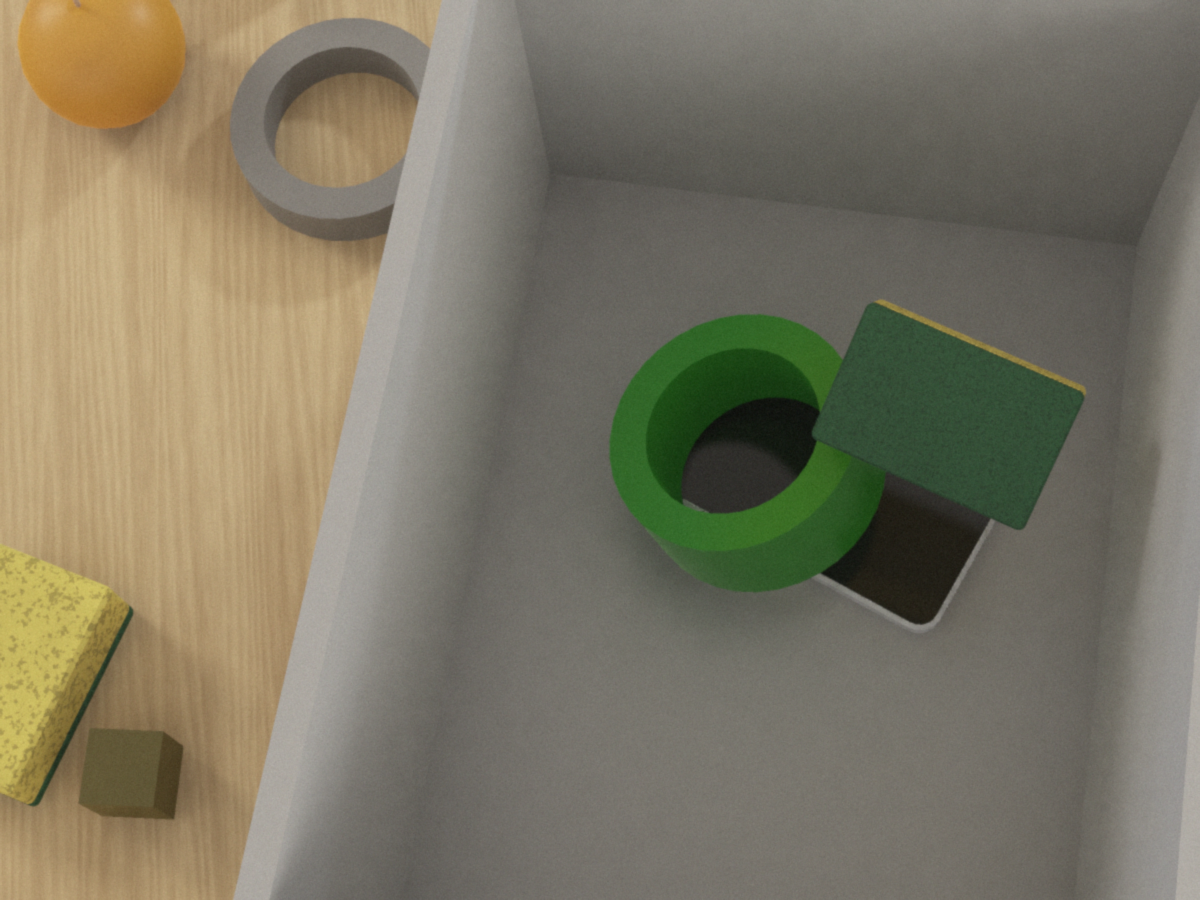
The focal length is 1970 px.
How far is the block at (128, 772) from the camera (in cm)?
82.9
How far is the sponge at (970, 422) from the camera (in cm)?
74.9
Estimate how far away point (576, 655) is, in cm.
86.5
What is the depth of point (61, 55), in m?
0.915
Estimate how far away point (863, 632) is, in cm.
85.9
